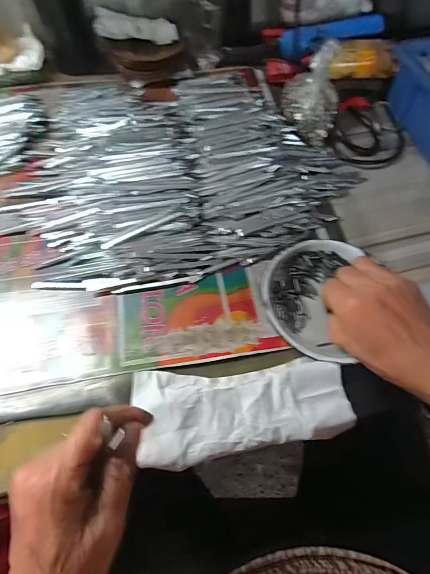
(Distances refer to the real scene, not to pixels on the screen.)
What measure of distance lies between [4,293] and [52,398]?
0.128 metres

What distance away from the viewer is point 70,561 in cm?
17.4

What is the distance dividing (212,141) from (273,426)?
0.316m

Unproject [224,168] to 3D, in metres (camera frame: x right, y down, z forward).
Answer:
(0.011, -0.134, 0.380)

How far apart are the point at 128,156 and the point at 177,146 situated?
0.058m

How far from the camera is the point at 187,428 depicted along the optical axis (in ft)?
0.904

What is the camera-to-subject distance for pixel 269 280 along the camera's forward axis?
0.345 metres

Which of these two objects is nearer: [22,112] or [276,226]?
[276,226]

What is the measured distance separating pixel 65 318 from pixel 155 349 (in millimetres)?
98

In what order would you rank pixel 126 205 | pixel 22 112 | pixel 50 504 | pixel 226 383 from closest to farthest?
pixel 50 504 → pixel 226 383 → pixel 126 205 → pixel 22 112

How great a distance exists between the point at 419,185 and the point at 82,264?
0.419 meters

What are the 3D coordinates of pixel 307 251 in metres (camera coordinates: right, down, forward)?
(0.102, -0.039, 0.368)

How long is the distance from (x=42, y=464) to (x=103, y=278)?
19.6cm

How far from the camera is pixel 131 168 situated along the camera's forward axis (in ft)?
1.234

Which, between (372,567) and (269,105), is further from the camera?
(269,105)

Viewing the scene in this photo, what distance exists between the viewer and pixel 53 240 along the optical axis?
374mm

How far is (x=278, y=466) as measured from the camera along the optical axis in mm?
860

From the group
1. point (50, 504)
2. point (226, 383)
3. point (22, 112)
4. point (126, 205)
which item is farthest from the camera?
point (22, 112)

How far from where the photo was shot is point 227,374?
1.020 ft

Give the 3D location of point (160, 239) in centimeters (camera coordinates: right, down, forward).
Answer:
(-5.8, -5.1, 35.9)

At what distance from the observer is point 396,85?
0.476 metres

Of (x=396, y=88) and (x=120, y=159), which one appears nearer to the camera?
(x=120, y=159)

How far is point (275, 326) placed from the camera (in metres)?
0.320
